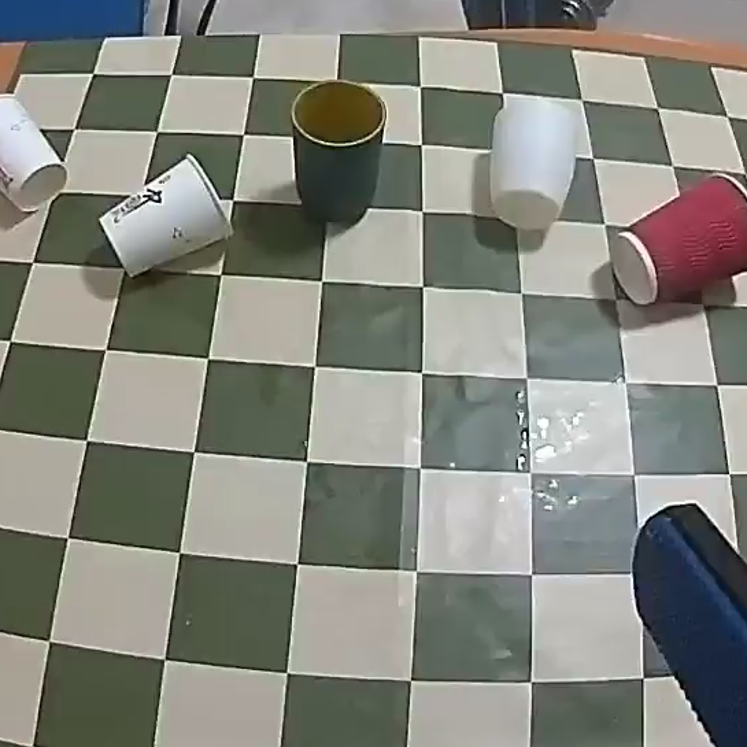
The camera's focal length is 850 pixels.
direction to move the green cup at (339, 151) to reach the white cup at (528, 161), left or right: right
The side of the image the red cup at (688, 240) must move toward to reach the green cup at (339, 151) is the left.
